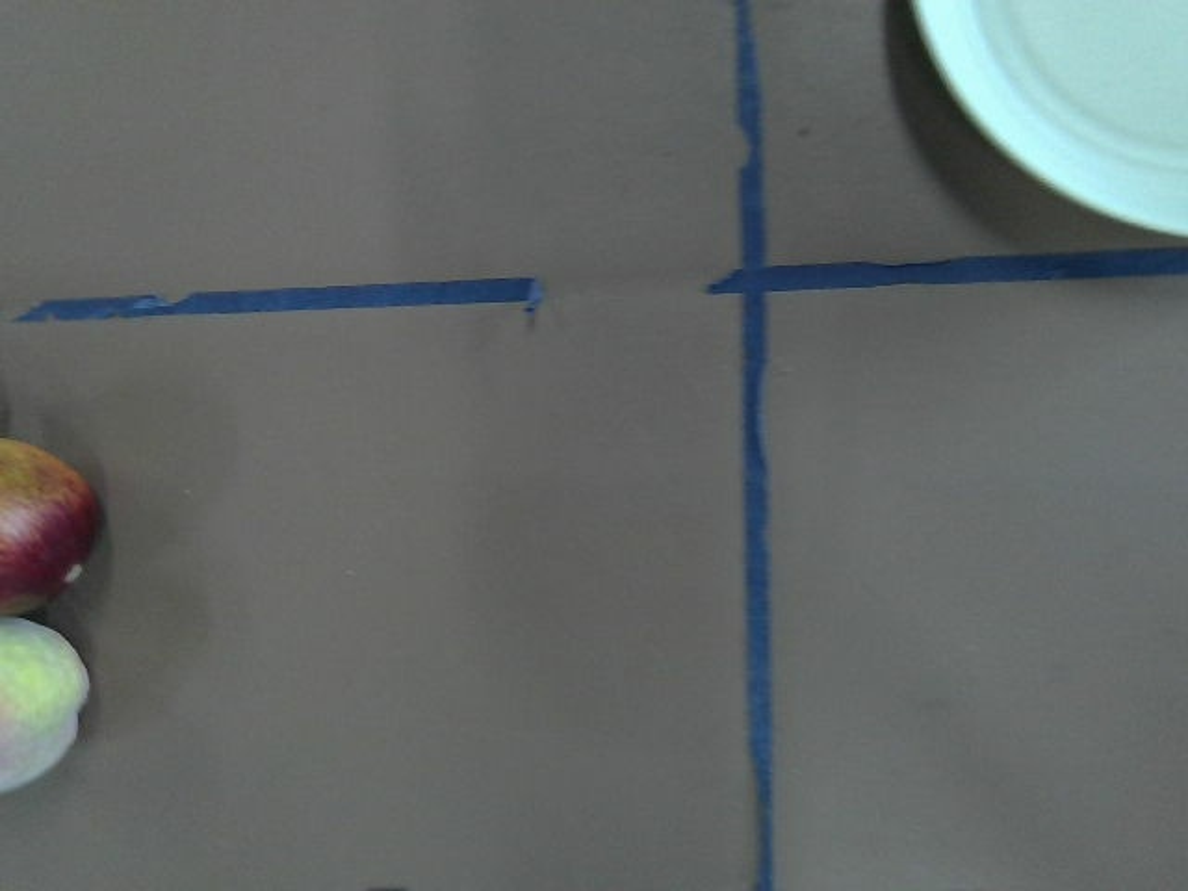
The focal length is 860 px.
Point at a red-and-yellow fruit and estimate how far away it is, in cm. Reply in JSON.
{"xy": [47, 502], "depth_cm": 37.6}
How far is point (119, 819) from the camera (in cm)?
42.4
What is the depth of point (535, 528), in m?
0.38
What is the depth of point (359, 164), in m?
0.38
